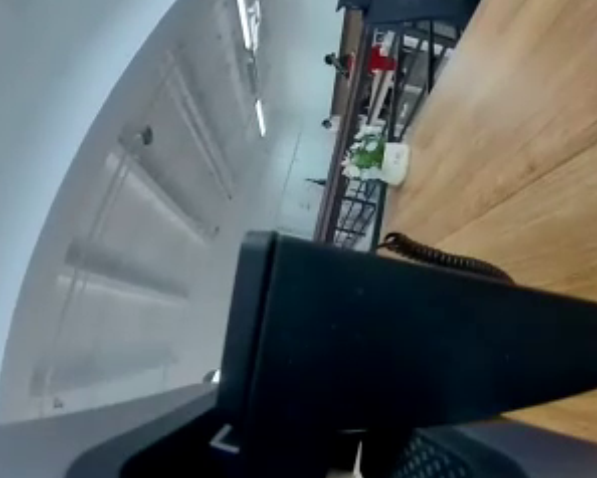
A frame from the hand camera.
What is the depth value of the point at x=33, y=294 in m? Use a full sentence.
Answer: The point at x=33, y=294 lies at roughly 1.10 m from the camera.
Camera-to-point at x=200, y=113 range in m? Use a full sentence.
Answer: The estimated depth of the point at x=200, y=113 from the camera is 4.69 m.
What is the direct line distance between the point at x=51, y=266 and the point at x=33, y=294 in m? Use a full sentence.
Answer: As the crow flies, the point at x=51, y=266 to the point at x=33, y=294 is 0.16 m.
Which is at a greater distance from the camera, the point at x=51, y=266 or the point at x=193, y=55? Use a full sentence.
Answer: Between the point at x=51, y=266 and the point at x=193, y=55, the greater distance from the camera belongs to the point at x=193, y=55.
Tell me the distance from the viewpoint to the point at x=240, y=171. (in m) Use a full sentence.
Answer: Along the camera's viewing axis, the point at x=240, y=171 is 6.30 m out.
Relative to the camera, is the point at x=521, y=49 nearer than the point at x=109, y=368?
Answer: Yes.
